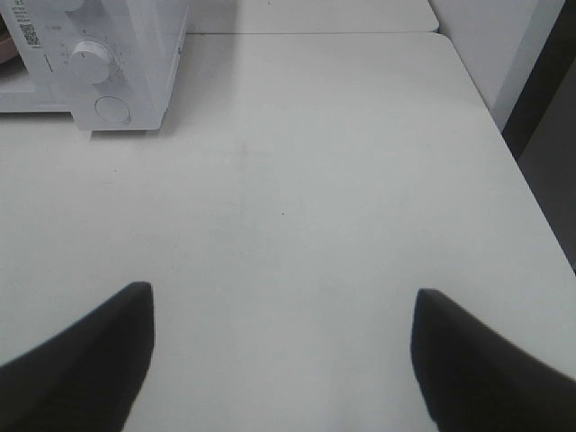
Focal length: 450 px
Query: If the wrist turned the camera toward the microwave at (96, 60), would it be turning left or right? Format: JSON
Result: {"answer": "left"}
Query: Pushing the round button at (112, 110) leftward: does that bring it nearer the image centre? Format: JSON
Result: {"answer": "no"}
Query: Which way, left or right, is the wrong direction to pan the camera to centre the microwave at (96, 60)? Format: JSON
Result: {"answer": "right"}
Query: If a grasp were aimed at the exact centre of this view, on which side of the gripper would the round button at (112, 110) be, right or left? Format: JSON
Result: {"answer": "left"}
